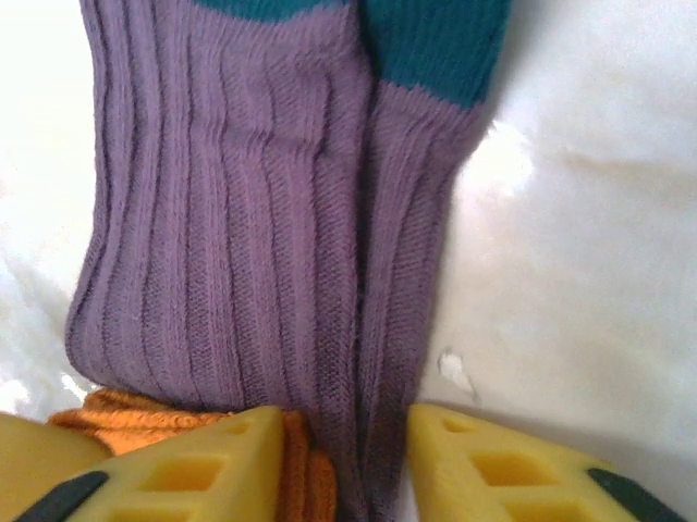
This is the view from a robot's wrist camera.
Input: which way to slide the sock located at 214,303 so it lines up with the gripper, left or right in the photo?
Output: Right
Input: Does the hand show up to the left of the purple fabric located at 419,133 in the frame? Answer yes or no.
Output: Yes
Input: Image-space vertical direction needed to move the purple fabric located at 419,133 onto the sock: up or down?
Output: Down
